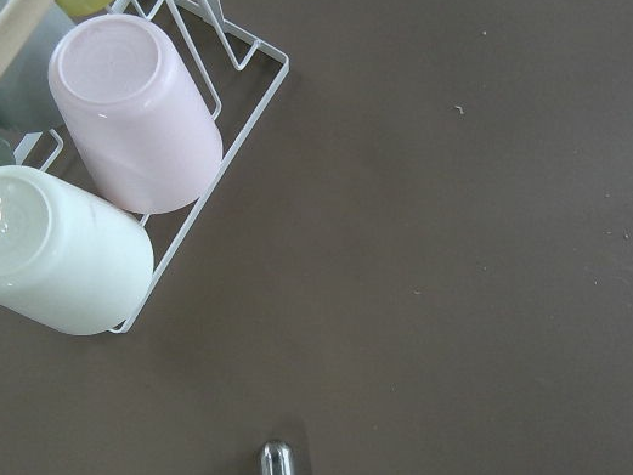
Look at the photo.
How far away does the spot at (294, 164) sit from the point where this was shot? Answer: 0.408 m.
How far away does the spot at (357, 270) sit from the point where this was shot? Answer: 0.396 m.
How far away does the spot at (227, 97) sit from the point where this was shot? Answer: 0.414 m.
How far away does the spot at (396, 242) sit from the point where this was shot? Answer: 0.401 m.
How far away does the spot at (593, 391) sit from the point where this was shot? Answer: 0.388 m.
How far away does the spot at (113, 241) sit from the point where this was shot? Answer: 0.266 m.
